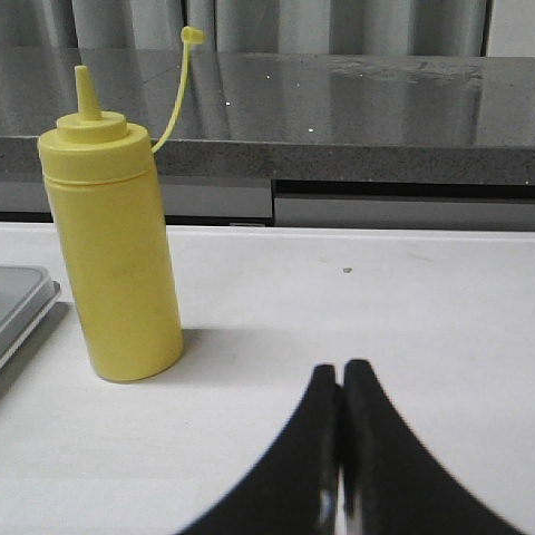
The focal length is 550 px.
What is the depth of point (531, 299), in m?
0.477
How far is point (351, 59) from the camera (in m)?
1.024
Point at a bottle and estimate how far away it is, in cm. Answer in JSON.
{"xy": [103, 188], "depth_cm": 31.2}
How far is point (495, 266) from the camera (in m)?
0.525
